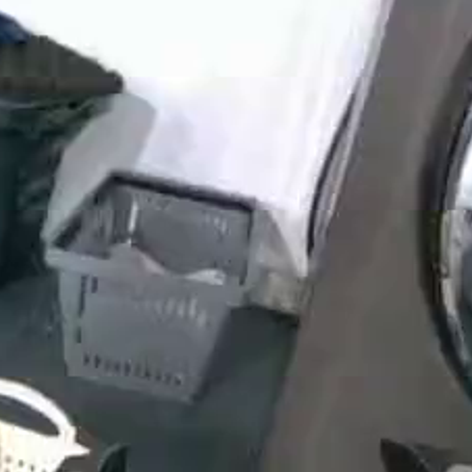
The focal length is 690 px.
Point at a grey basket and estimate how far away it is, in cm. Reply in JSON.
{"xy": [121, 271], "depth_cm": 94.7}
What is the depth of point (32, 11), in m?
1.23
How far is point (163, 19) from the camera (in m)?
1.21
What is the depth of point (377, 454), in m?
0.65
